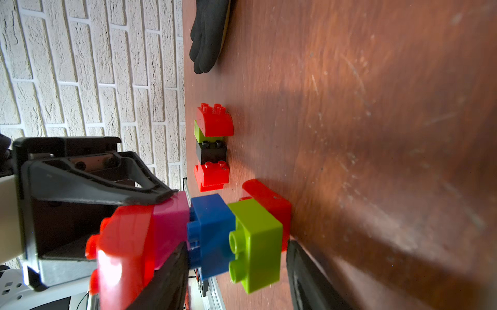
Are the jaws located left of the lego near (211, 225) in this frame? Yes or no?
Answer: No.
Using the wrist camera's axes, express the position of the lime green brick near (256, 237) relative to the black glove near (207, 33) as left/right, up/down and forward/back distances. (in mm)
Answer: Right by 40 millimeters, down by 149 millimeters, back by 90 millimeters.
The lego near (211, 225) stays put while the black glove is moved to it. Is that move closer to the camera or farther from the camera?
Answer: Closer.
